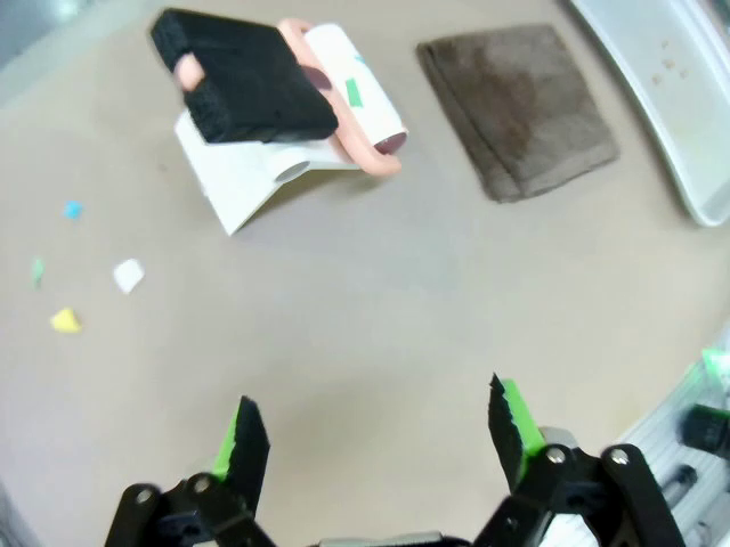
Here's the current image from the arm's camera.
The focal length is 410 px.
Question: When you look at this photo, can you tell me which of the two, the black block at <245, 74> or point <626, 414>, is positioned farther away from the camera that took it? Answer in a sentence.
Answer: In this photo, of the black block at <245, 74> and point <626, 414>, the more distant one is point <626, 414>.

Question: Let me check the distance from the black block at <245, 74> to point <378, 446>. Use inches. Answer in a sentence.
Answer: The segment joining the black block at <245, 74> and point <378, 446> has a length of 10.9 in.

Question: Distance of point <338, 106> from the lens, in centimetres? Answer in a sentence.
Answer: The distance from the camera to point <338, 106> is 23.8 cm.

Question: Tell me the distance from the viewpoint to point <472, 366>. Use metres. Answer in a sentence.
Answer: The depth of point <472, 366> is 0.332 m.

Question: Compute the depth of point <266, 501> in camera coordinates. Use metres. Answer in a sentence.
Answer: Point <266, 501> sits 0.300 m from the camera.

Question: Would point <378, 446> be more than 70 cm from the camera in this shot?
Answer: No

